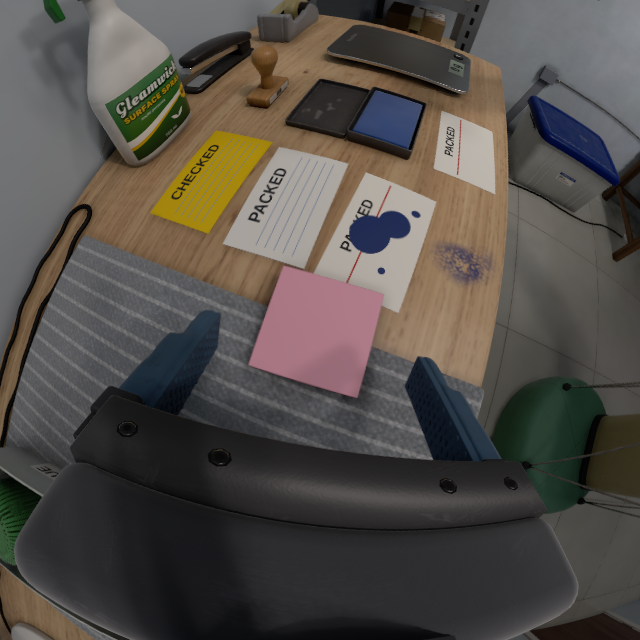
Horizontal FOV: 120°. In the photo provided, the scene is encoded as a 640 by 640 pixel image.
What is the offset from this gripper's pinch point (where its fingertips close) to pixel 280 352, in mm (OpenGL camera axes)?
(-26, -5, -50)

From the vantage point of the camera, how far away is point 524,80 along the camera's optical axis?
3.449 feet

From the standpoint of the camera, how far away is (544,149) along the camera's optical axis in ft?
3.27

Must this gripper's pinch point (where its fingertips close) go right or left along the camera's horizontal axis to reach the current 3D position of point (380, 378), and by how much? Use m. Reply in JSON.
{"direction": "right", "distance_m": 0.043}

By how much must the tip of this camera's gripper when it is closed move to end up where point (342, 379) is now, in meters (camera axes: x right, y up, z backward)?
(0.016, -0.023, -0.047)

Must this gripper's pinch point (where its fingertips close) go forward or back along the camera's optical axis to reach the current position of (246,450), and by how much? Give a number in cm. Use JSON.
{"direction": "back", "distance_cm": 9.4}

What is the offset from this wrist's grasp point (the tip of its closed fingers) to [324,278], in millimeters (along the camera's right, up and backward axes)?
(4, 46, -65)

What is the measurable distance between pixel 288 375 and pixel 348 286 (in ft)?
0.25

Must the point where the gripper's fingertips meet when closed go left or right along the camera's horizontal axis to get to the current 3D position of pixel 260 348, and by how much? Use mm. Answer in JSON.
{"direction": "left", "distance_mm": 39}

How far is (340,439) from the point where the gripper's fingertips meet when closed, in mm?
81

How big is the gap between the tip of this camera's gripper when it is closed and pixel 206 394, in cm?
10.2

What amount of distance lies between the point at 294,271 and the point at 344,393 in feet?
0.30

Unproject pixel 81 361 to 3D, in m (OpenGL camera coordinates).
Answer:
(-0.204, -0.036, -0.204)

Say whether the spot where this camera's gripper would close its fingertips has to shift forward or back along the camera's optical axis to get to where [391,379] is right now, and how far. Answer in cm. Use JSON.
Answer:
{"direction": "forward", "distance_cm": 5.7}

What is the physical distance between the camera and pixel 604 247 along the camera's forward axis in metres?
1.23

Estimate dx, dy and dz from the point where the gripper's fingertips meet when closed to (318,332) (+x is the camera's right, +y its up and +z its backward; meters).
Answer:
(0.000, 0.008, -0.055)

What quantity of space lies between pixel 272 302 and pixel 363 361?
0.07 metres

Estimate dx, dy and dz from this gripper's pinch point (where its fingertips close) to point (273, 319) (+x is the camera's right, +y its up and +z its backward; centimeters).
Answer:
(-3.1, 1.7, -5.6)

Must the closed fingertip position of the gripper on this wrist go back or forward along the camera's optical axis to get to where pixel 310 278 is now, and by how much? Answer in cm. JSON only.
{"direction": "forward", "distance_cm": 6.5}

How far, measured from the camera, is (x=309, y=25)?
0.38m
